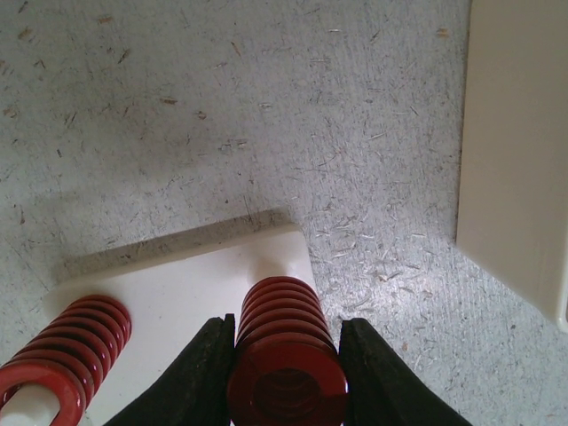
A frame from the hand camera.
[INFO] point <425, 30> depth from viewpoint: 164mm
[INFO] point <513, 68> or point <275, 377> nearer camera: Point <275, 377>
[INFO] depth reading for point <493, 183>: 152mm
[INFO] measured depth of point <445, 245>: 187mm
[INFO] camera range to point <390, 151>: 173mm
[INFO] point <442, 257> camera depth: 188mm
[INFO] distance point <425, 30> to point <493, 183>: 79mm
[INFO] point <445, 245> distance from point <513, 68>: 90mm
